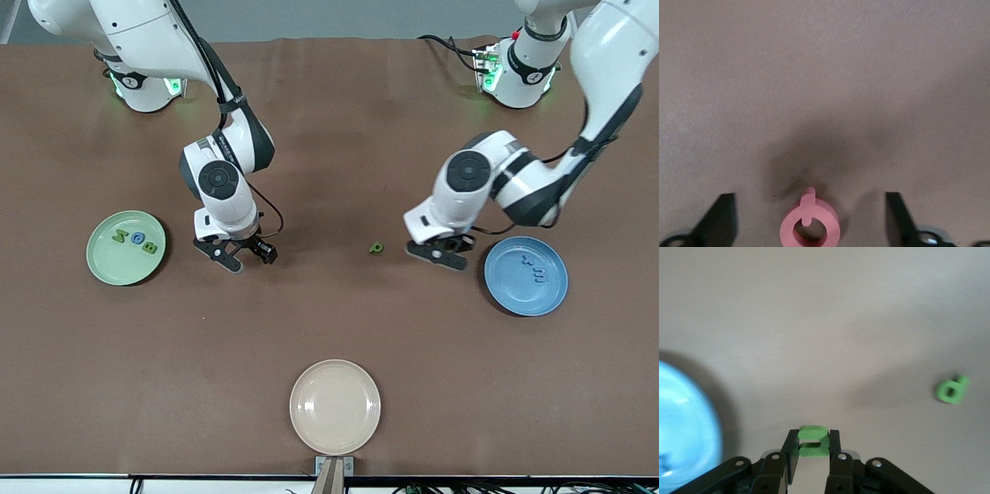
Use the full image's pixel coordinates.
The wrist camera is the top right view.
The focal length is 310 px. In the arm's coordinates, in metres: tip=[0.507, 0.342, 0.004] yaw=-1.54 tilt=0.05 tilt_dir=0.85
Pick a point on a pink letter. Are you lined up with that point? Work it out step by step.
Pink letter: pixel (810, 233)
Going straight down, the gripper lands at: (810, 200)
Error right in the image ≈ -0.002 m
Error up in the image ≈ -0.023 m
Image right, in the arm's axes = (cos(yaw), sin(yaw)) = (cos(-1.54), sin(-1.54)) = (0.031, -1.000)
Image up, in the arm's axes = (-sin(yaw), cos(yaw)) = (1.000, 0.031)
Move = error right × image right + error up × image up = -0.002 × (0.031, -1.000) + (-0.023) × (1.000, 0.031) = (-0.023, 0.001) m
Target = tip + move = (0.507, 0.342) + (-0.023, 0.001) = (0.484, 0.343) m
Length of the move = √((-0.023)² + 0.001²) = 0.023 m
Lined up (within 0.02 m)? 0.023 ≥ 0.02, so no
